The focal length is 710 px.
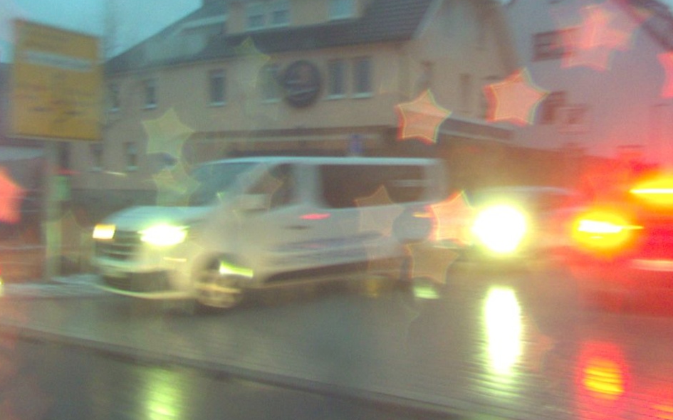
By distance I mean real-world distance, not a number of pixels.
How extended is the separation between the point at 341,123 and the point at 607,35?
18.7 m

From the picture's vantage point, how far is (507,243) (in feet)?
44.0

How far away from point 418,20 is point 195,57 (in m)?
8.95

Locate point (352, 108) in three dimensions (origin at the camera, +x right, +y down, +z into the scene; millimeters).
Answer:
(505, -3475, 25323)

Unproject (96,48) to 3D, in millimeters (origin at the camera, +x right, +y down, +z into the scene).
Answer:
(-3970, -2602, 11273)

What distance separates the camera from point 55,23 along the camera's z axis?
10625 millimetres

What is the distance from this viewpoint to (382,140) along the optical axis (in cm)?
2195

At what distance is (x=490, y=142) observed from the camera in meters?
26.1

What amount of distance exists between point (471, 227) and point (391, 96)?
12036mm

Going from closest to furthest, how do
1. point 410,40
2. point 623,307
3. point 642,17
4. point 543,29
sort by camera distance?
point 623,307, point 410,40, point 642,17, point 543,29

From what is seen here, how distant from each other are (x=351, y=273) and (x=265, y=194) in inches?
74.9

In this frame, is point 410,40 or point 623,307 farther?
point 410,40

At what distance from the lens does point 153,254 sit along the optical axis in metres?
8.04

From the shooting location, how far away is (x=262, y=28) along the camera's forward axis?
2789 cm

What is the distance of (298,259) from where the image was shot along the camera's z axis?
929 centimetres

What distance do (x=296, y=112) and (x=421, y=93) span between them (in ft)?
14.6

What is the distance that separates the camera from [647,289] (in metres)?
8.79

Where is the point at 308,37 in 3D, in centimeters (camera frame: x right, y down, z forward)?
(-104, -616, 2601)

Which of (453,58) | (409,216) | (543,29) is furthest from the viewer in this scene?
(543,29)

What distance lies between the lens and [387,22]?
25.0 meters

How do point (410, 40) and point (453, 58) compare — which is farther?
point (453, 58)

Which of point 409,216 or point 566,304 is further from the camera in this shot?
point 409,216

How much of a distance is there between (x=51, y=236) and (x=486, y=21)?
22994 mm
